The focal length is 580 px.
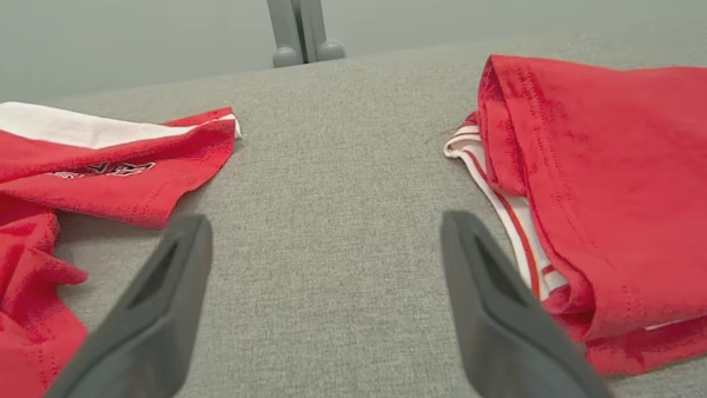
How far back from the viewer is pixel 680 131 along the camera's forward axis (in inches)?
11.81

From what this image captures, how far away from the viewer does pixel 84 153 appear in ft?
1.166

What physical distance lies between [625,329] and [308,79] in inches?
12.81

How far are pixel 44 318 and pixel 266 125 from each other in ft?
0.648

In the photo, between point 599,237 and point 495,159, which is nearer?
point 599,237

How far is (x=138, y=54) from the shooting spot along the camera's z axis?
863mm

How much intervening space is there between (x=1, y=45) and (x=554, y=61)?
83.7cm

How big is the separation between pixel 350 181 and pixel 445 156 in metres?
0.060

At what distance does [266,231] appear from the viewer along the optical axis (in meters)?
0.318

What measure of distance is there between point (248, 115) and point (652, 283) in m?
0.289

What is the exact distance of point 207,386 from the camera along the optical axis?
0.818ft

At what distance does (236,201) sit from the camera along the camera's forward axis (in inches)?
13.38

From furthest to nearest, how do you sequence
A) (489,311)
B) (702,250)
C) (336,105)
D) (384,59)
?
(384,59)
(336,105)
(702,250)
(489,311)

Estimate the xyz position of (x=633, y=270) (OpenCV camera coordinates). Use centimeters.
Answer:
(10.8, 2.7, 23.6)

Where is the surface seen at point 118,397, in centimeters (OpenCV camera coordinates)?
(-2.9, 2.5, 7.1)

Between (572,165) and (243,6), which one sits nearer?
(572,165)

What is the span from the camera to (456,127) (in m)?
0.382

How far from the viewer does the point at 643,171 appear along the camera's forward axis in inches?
11.57

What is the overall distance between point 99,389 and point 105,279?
0.250 metres

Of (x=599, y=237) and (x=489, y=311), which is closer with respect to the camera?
(x=489, y=311)

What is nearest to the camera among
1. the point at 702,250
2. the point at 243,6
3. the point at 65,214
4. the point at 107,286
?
the point at 702,250

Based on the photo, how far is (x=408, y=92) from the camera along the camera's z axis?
43.3 cm

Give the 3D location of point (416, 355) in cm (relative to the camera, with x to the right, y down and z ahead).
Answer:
(2.6, 6.6, 25.3)
